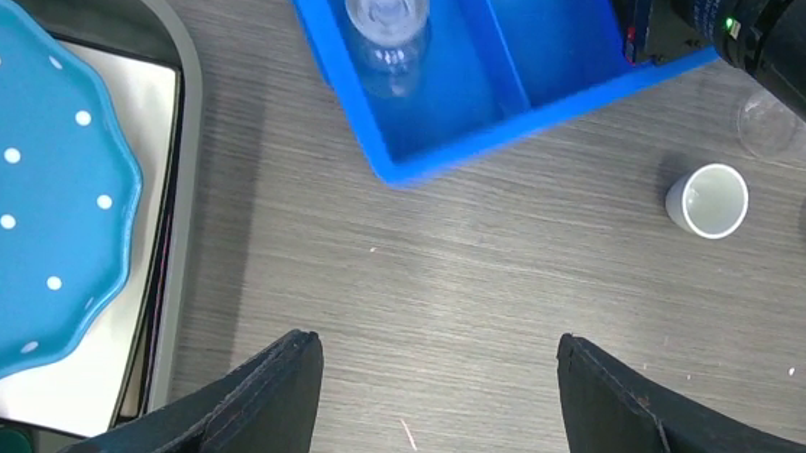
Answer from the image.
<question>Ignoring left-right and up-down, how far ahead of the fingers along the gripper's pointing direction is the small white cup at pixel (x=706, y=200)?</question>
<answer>197 millimeters</answer>
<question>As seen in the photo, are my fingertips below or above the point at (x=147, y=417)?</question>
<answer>above</answer>
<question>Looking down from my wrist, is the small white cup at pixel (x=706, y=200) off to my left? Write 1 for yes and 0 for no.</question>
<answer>0</answer>
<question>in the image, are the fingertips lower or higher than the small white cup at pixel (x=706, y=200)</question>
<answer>lower</answer>
